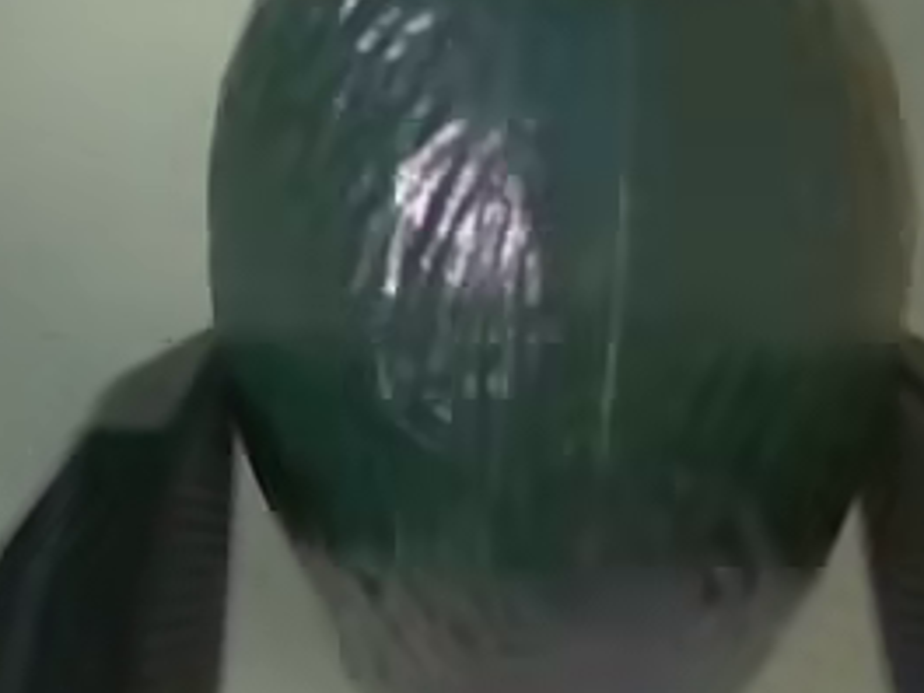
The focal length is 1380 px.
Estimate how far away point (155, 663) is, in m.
0.088
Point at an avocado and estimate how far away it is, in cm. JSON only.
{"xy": [561, 250], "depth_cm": 9.4}
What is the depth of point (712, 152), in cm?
9.6
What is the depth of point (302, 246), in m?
0.102
